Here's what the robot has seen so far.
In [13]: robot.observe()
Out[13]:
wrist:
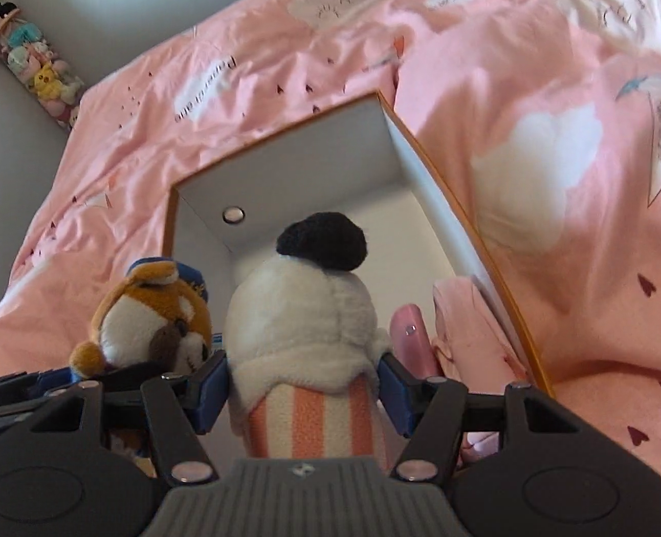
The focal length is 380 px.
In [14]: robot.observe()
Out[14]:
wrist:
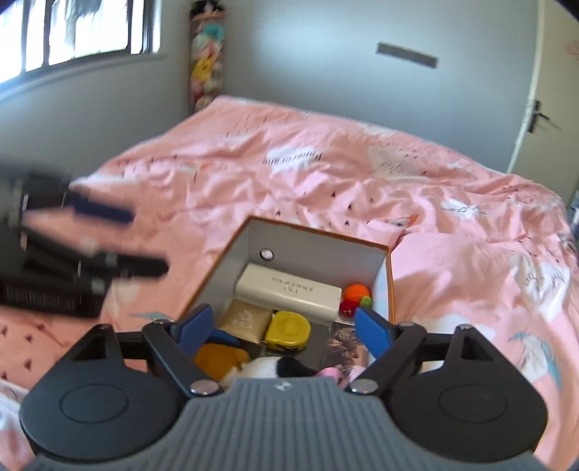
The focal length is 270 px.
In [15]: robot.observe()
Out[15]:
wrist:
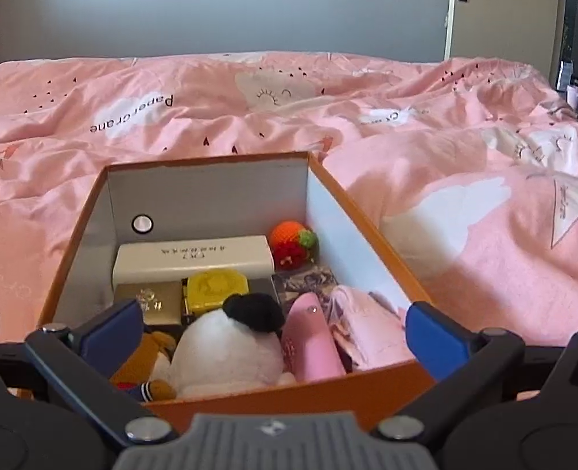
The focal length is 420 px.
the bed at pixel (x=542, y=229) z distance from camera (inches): 11.9
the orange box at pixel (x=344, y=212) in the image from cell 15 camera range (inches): 14.3
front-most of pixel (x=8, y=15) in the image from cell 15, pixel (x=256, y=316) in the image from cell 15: pixel (x=256, y=316) in the image from cell 15
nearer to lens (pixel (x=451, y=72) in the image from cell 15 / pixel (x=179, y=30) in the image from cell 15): pixel (x=451, y=72) in the image from cell 15
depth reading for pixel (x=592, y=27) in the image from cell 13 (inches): 12.1
